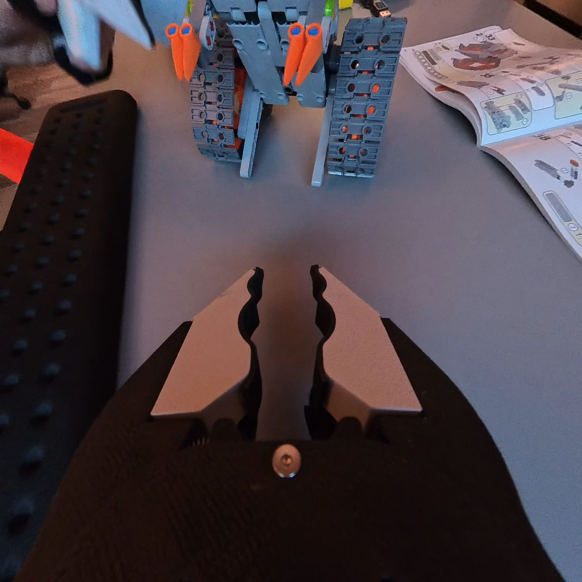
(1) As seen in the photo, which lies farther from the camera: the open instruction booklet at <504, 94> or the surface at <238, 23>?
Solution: the open instruction booklet at <504, 94>
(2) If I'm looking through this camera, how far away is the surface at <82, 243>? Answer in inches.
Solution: around 7.3 in
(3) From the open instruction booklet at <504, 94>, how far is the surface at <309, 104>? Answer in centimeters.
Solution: around 16.9 cm
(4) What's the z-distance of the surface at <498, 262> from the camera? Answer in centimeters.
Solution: around 16.7 cm
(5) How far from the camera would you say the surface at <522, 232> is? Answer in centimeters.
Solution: around 17.5 cm
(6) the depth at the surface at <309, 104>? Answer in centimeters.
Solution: around 20.0 cm
